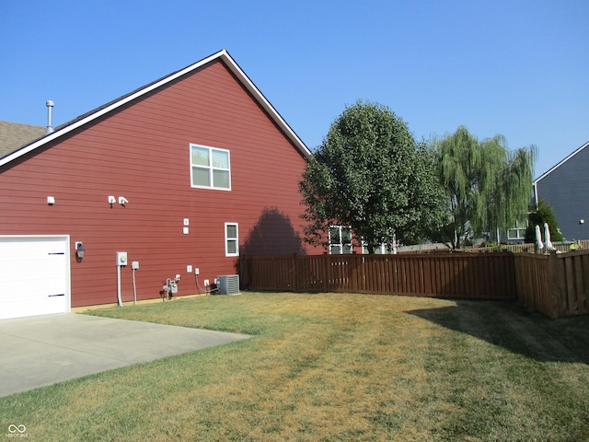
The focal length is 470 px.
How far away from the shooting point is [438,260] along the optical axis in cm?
1280

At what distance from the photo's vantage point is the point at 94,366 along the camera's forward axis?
6426 millimetres

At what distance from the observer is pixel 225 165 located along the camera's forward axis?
675 inches

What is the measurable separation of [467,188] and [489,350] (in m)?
16.0

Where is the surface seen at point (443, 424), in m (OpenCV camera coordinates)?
(1.26, 1.72, 3.98)

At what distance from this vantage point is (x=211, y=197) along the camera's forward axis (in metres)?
16.5

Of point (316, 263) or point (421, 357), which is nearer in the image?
point (421, 357)

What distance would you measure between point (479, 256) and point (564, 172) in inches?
1153

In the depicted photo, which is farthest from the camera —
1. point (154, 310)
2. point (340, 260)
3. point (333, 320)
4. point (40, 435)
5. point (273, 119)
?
point (273, 119)

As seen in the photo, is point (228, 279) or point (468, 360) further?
point (228, 279)

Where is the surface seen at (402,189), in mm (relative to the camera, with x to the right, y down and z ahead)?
(3278, -962, 14227)

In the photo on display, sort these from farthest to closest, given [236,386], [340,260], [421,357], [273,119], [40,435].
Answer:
[273,119]
[340,260]
[421,357]
[236,386]
[40,435]

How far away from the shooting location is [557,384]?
484 centimetres

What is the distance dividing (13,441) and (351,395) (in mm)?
3055

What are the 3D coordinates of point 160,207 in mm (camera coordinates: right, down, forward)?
(-4271, -426, 14969)

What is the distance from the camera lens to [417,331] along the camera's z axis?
314 inches

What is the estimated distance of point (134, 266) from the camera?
14008 millimetres

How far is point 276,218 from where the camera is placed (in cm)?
1889

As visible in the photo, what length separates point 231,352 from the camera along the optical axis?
6805mm

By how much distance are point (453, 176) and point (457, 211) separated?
1639 millimetres

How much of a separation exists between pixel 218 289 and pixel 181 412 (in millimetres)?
11690

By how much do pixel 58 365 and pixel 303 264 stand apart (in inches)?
385

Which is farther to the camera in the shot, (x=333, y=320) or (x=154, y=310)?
(x=154, y=310)
